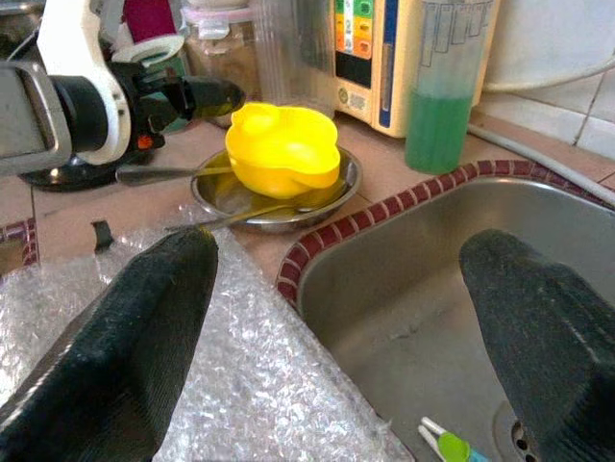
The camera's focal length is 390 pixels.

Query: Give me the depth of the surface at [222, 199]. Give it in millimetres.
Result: I'd estimate 378 mm.
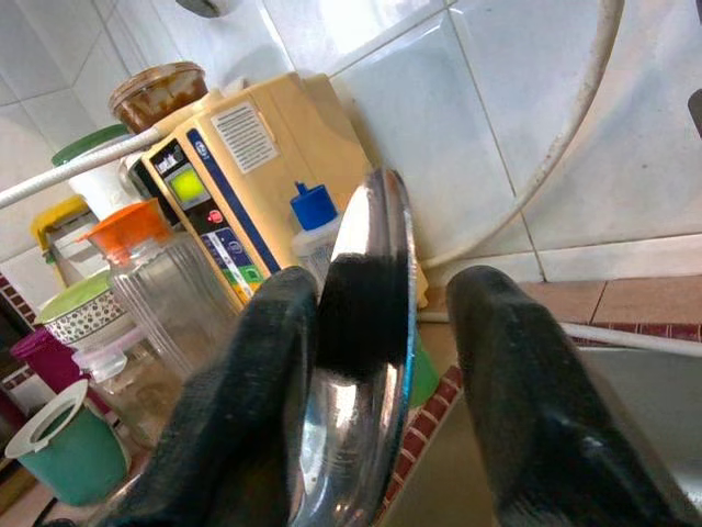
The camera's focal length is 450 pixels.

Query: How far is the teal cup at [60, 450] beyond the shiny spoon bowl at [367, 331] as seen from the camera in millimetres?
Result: 356 mm more distance.
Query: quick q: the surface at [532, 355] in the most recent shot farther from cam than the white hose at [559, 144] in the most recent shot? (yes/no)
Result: No.
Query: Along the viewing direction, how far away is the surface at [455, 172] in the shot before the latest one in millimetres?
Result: The camera is 415 mm from the surface at [455, 172] in the shot before the latest one.
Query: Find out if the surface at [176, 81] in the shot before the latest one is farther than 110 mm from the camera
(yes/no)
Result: Yes.
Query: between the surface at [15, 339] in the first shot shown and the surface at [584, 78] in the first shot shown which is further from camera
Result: The surface at [584, 78] in the first shot shown is the more distant one.
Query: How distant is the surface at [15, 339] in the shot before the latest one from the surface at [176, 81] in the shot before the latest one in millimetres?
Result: They're about 204 mm apart.
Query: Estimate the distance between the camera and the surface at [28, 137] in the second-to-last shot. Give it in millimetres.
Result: Roughly 210 mm.
